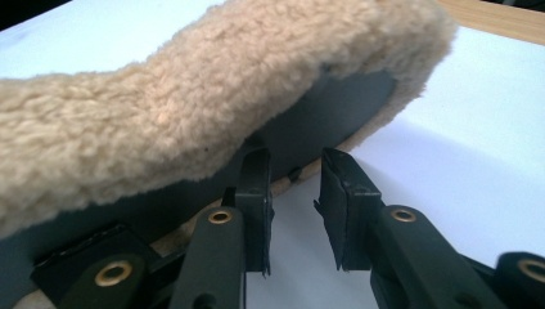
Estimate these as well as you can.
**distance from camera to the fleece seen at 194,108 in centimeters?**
The fleece seen at 194,108 sits about 6.9 cm away.

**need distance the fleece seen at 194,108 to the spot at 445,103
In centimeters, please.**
Just about 20.3 cm.

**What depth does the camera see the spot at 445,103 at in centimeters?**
Approximately 20.6 cm.

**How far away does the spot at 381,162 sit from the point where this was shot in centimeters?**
Maybe 18.1 cm.

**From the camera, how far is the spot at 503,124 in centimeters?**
The spot at 503,124 sits about 18.9 cm away.

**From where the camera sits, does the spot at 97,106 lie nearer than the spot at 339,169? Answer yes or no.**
Yes.

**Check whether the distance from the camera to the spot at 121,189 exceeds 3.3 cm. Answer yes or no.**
Yes.

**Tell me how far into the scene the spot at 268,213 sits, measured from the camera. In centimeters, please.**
Estimated at 7.6 cm.

